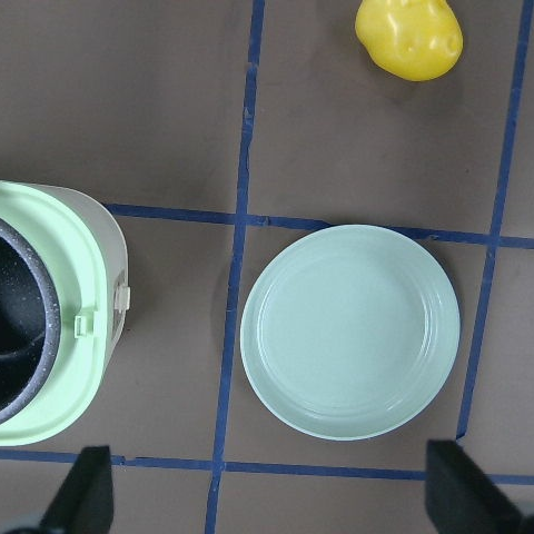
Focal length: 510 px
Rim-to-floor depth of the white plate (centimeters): 1.3
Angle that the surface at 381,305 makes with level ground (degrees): 2
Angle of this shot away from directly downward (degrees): 12
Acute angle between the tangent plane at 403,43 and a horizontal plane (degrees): 25
